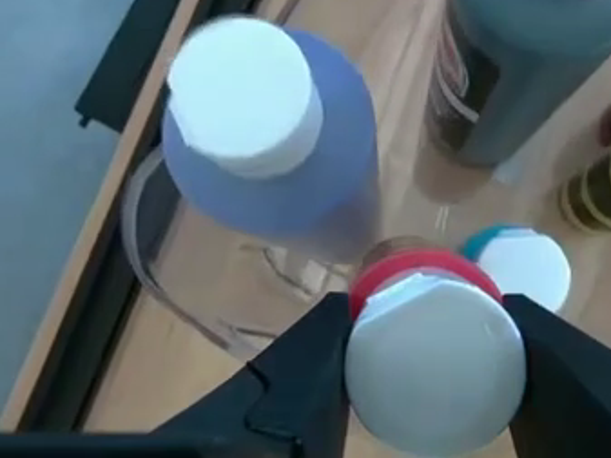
The white-capped red bottle at <437, 361> sits 83 millimetres from the camera.
From the look of it, pixel <472, 397> is 82 millimetres from the camera.
Seen from the camera, pixel <29, 15> lies at a depth of 1239 millimetres.
Of pixel <544, 49> and pixel <174, 190>, the more remote from the camera is pixel <174, 190>.
The distance from the camera to pixel <579, 24> is 126 millimetres.
